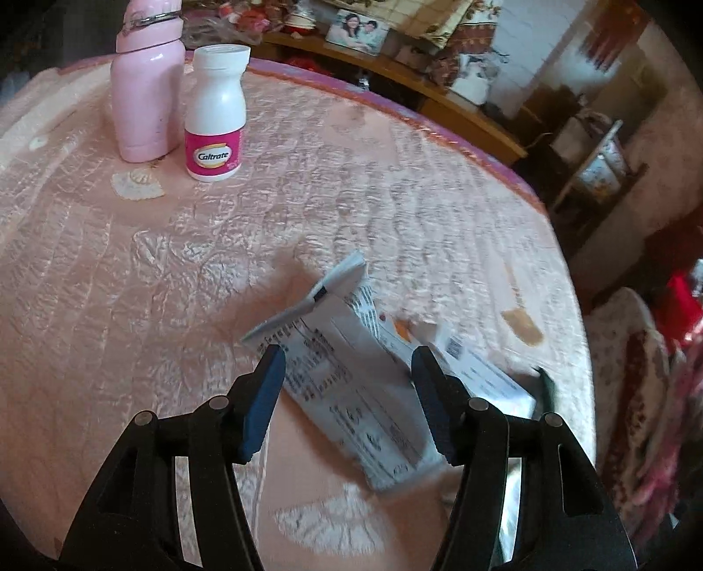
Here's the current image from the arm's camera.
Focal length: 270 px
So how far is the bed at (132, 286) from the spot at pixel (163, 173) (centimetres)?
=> About 11.1 centimetres.
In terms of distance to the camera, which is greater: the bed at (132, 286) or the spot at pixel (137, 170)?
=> The spot at pixel (137, 170).
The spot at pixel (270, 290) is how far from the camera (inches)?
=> About 6.5 inches.
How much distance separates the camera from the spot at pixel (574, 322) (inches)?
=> About 11.5 inches.
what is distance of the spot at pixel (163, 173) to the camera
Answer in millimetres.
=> About 179 millimetres.
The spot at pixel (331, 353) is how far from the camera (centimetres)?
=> About 12.3 centimetres.
